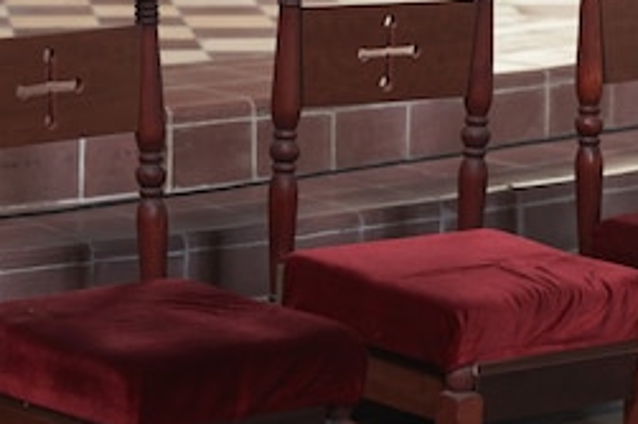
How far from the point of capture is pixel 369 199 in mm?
5869

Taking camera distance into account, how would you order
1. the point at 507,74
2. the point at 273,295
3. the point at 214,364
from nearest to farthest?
the point at 214,364
the point at 273,295
the point at 507,74

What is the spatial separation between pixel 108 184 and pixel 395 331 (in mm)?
1065

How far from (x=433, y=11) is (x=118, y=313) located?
3.26ft

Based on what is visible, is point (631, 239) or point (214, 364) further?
point (631, 239)

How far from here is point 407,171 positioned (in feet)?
20.1

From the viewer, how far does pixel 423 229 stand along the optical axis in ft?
19.2

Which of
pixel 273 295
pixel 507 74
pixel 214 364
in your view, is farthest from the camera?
pixel 507 74

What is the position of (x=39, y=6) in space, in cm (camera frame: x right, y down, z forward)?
(-71, -52, 722)

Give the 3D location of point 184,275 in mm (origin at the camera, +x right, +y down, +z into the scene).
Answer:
(-259, 122, 5513)

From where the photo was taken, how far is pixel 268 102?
5.92m

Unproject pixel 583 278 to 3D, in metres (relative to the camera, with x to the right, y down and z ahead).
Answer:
(0.45, 0.11, 4.93)

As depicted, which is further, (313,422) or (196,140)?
(196,140)

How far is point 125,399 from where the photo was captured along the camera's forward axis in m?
4.37

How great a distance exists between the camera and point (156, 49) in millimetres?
4920

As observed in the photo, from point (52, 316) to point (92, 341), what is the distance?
17cm

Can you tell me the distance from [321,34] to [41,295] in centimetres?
68

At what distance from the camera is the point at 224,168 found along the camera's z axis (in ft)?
19.3

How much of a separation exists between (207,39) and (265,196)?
989 millimetres

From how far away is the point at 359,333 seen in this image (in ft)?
16.1

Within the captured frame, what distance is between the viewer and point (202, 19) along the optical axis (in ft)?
23.2

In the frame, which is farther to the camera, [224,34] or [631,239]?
[224,34]

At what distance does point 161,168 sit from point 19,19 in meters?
2.11
